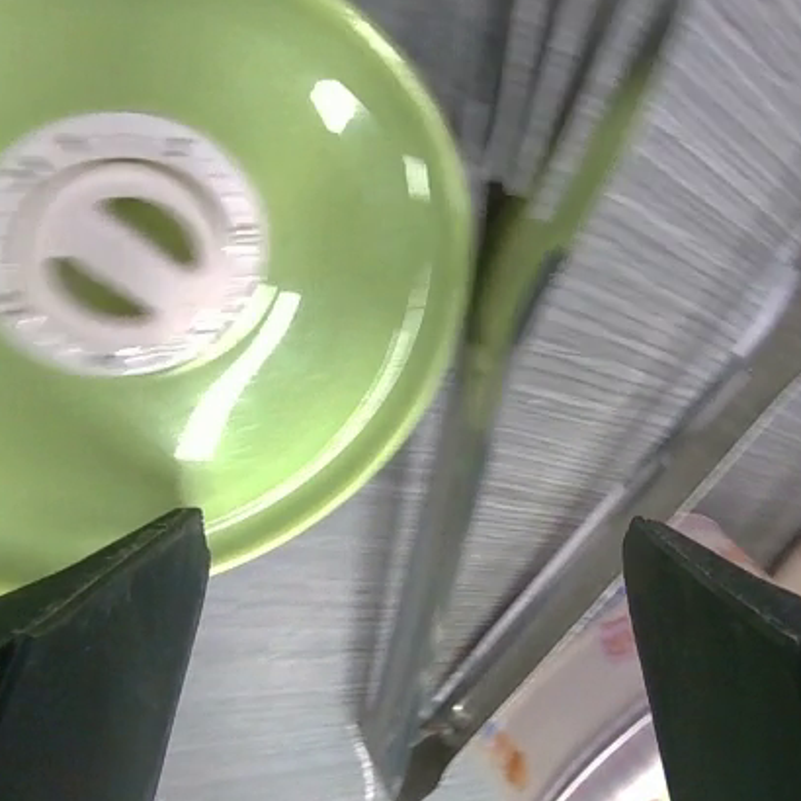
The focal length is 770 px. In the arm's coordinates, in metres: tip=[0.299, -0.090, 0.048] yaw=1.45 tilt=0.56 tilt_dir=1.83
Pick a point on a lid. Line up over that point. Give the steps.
Lid: pixel (135, 227)
Spot straight below the gripper: (345, 441)
Error right in the picture ~ -0.033 m
Error up in the picture ~ 0.055 m
Picture right, in the arm's axes = (cos(yaw), sin(yaw)) = (cos(1.45), sin(1.45)) = (0.121, 0.993)
Picture up, in the arm's axes = (-sin(yaw), cos(yaw)) = (-0.993, 0.121)
Move = error right * picture right + error up * picture up = -0.033 * (0.121, 0.993) + 0.055 * (-0.993, 0.121) = (-0.059, -0.026) m
Target = tip + move = (0.299, -0.090) + (-0.059, -0.026) = (0.240, -0.116) m
Distance to move = sqrt((-0.059)**2 + (-0.026)**2) = 0.064 m
Lined up to begin with (within 0.02 m)? 0.064 >= 0.02, so no
